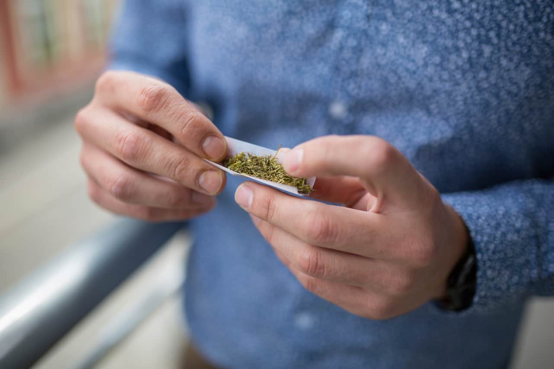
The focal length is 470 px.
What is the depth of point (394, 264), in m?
0.228
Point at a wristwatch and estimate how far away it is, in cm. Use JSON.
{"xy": [462, 282], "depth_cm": 26.1}
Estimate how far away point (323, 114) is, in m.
0.295
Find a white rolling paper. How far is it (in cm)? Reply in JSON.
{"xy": [256, 151], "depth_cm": 25.6}
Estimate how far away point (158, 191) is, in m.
0.267
